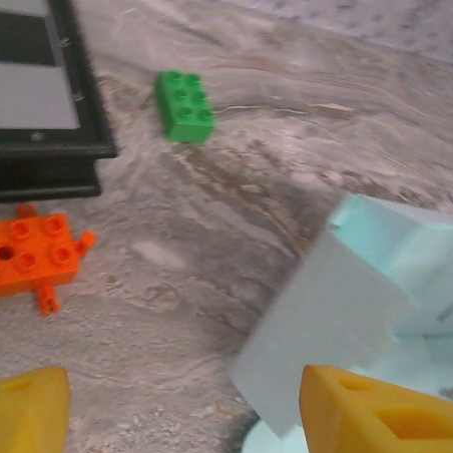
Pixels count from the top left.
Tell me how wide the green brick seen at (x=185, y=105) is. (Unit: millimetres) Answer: approx. 35 millimetres
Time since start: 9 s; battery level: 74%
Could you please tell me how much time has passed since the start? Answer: It has been 9 seconds since the start.
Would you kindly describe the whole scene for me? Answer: A few items rest on a marbled grey and brown surface, including a green toy brick, an orange studded piece with small connectors, and a pale blue box-like container. Part of a black-framed object is at the upper left, and a pale textured area is along the top. Two yellow gripper fingers show at the bottom edge.
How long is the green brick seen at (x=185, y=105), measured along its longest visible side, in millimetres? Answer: approx. 54 millimetres
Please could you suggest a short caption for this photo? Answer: Toy bricks and a pale blue container on a marbled surface
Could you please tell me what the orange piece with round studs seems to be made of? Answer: Shiny plastic
